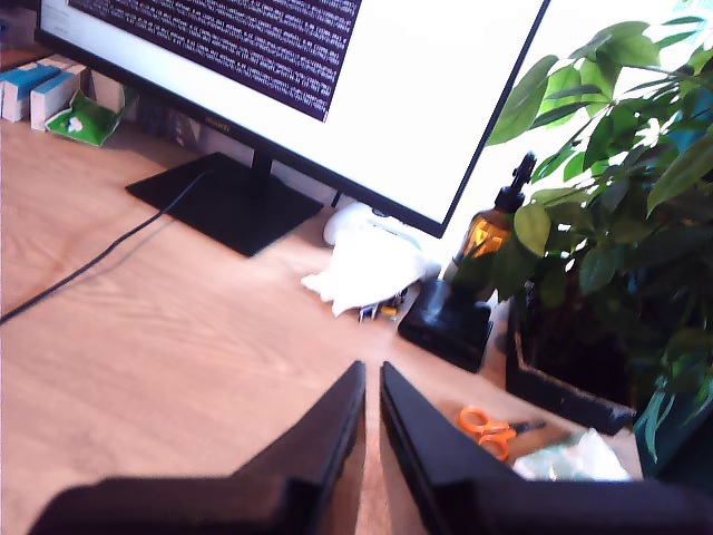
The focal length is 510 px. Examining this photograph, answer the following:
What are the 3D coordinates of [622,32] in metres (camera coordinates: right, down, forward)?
(0.225, -0.204, 0.443)

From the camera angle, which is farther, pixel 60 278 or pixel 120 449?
pixel 60 278

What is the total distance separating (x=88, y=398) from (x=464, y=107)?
398mm

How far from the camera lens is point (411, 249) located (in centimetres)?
57.3

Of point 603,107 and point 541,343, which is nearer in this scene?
point 603,107

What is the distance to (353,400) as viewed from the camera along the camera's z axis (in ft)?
0.347

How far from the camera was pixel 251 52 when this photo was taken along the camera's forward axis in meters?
0.525

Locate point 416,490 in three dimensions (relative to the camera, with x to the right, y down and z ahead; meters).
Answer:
(0.009, 0.036, 0.083)

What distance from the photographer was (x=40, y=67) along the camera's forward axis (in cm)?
70.8

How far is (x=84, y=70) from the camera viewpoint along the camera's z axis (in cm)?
74.4

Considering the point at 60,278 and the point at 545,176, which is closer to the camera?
the point at 60,278

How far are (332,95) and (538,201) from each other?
227 millimetres

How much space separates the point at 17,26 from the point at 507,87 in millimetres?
731

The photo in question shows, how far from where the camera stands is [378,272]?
0.566 metres

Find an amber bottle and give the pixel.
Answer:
(491,236)

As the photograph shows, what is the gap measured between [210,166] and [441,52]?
39.1 cm

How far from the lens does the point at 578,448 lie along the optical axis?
464mm

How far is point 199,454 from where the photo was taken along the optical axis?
37.6 centimetres
